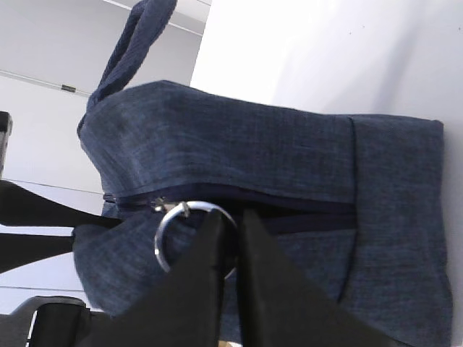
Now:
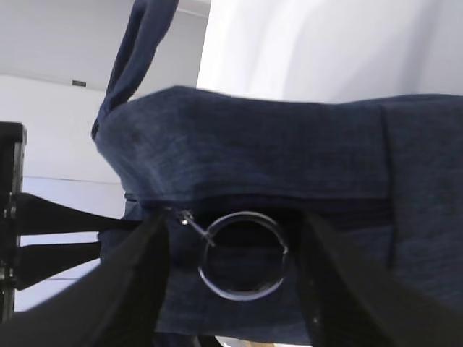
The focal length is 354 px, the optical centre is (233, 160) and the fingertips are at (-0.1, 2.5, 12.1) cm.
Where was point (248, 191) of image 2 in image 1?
[222, 182]
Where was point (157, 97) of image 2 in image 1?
[144, 88]
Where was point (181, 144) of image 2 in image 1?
[163, 132]
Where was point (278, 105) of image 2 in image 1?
[258, 107]
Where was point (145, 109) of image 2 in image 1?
[133, 99]
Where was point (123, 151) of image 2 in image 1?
[107, 141]
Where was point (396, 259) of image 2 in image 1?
[356, 262]
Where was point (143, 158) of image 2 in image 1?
[126, 148]
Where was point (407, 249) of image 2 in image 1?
[367, 253]
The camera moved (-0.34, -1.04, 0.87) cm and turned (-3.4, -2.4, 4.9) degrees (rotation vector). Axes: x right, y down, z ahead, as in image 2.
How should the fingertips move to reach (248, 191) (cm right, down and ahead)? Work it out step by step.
Match in image 1: (222, 182)
Lens distortion: small
Corrected for the turn = (222, 182) rotated by (3.4, 2.4, -4.9) degrees = (238, 161)
Disparity in y = 161 - 191 = -30 px
Pixels from centre = 161 - 160 = 1 px
Depth = (focal length × move down - pixels from centre × move ahead) / disparity = (354 × (-1.04) - 1 × 0.87) / (-30) = (-368.16 - 0.87) / (-30) = -369.03 / (-30) = 12.3 cm
Right of the camera = (x - centre x) × depth / focal length = (248 - 233) × 12.3 / 354 = 0.5 cm
Down from the camera = (y - centre y) × depth / focal length = (191 - 160) × 12.3 / 354 = 1.1 cm
From the fingertips = (right, down, depth) - fingertips = (0.5, 1.1, 12.3) - (-0.1, 2.5, 12.1) = (0.6, -1.4, 0.2) cm
Between the fingers? maybe
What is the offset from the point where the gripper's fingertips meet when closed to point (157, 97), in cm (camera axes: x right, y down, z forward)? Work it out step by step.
Match in image 1: (144, 88)
Lens distortion: small
Corrected for the turn = (144, 88) rotated by (3.4, 2.4, -4.9) degrees = (152, 74)
Disparity in y = 74 - 97 = -23 px
Pixels from centre = 74 - 160 = -86 px
Depth = (focal length × move down - pixels from centre × move ahead) / disparity = (354 × (-1.04) - (-86) × 0.87) / (-23) = (-368.16 - (-74.82)) / (-23) = -293.34 / (-23) = 12.8 cm
Right of the camera = (x - centre x) × depth / focal length = (157 - 233) × 12.8 / 354 = -2.7 cm
Down from the camera = (y - centre y) × depth / focal length = (97 - 160) × 12.8 / 354 = -2.3 cm
From the fingertips = (right, down, depth) - fingertips = (-2.7, -2.3, 12.8) - (-0.1, 2.5, 12.1) = (-2.6, -4.8, 0.7) cm
Between the fingers? no
